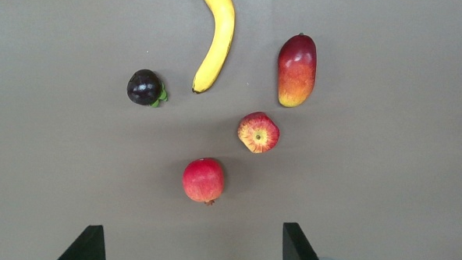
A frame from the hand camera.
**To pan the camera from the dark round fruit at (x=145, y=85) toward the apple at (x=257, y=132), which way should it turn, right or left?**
right

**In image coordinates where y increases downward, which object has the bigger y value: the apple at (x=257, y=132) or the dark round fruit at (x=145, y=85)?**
the apple

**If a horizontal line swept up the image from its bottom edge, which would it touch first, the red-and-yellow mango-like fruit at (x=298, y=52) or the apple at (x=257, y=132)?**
the apple

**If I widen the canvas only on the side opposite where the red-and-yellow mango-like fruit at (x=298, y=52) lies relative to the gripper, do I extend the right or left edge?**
left

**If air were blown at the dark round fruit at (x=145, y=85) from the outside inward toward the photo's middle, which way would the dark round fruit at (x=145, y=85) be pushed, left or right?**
right

